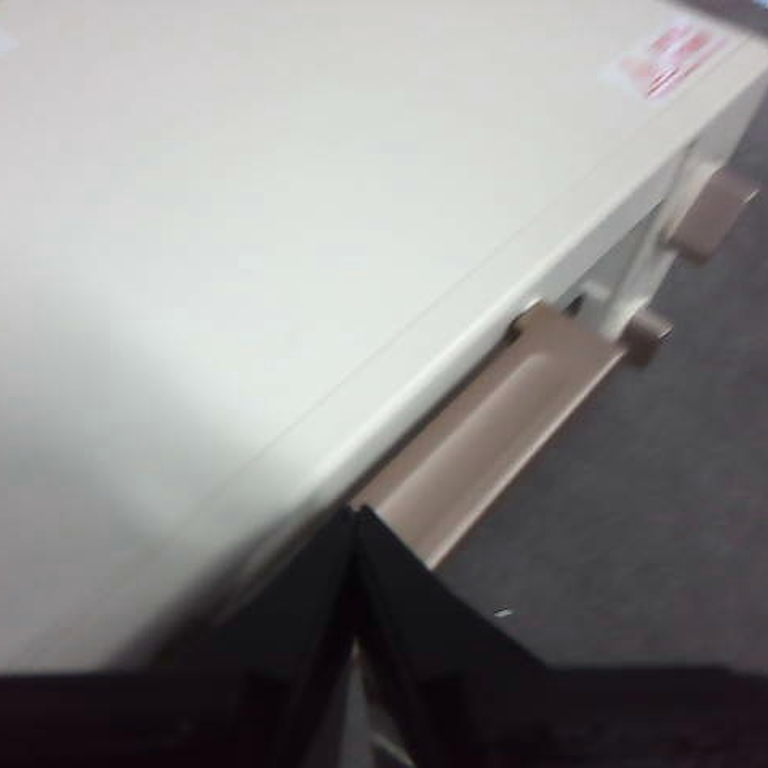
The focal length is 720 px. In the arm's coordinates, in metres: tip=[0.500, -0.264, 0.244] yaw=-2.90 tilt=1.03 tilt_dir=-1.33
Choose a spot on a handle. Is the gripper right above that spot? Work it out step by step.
Handle: pixel (493, 424)
Going straight down, the gripper lands at: (358, 595)
Gap right in the image ≈ 0.032 m
Gap up in the image ≈ 0.048 m
Image right, in the arm's axes = (cos(yaw), sin(yaw)) = (cos(-2.90), sin(-2.90)) = (-0.971, -0.239)
Image up, in the arm's axes = (-sin(yaw), cos(yaw)) = (0.239, -0.971)
Move = gap right × image right + gap up × image up = 0.032 × (-0.971, -0.239) + 0.048 × (0.239, -0.971) = (-0.020, -0.054) m
Target = tip + move = (0.500, -0.264) + (-0.020, -0.054) = (0.480, -0.318) m
Distance to move = √((-0.020)² + (-0.054)²) = 0.058 m
Lined up (within 0.02 m)? 0.058 ≥ 0.02, so no
